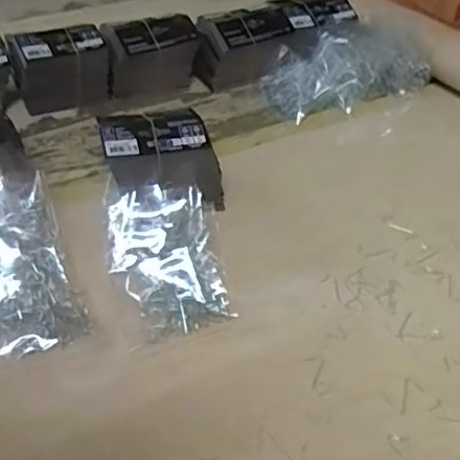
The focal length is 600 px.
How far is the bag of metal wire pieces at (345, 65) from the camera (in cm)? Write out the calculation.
Endpoints: (262, 93), (413, 44)
Physical size ≈ 19.8 cm
Size in pixels = √((413 − 262)² + (93 − 44)²) = 159 px
Distance from the camera = focal length × physical size ÷ size in pixels = 600 × 19.8 ÷ 159 = 74.7 cm
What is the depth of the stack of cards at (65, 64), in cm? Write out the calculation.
Endpoints: (16, 73), (109, 54)
Physical size ≈ 11.1 cm
Size in pixels = √((109 − 16)² + (73 − 54)²) = 95 px
Distance from the camera = focal length × physical size ÷ size in pixels = 600 × 11.1 ÷ 95 = 70.1 cm
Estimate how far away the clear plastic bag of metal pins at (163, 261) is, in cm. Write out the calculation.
Endpoints: (157, 183), (157, 343)
Physical size ≈ 13.9 cm
Size in pixels = 343 − 183 = 160 px
Distance from the camera = focal length × physical size ÷ size in pixels = 600 × 13.9 ÷ 160 = 52.1 cm
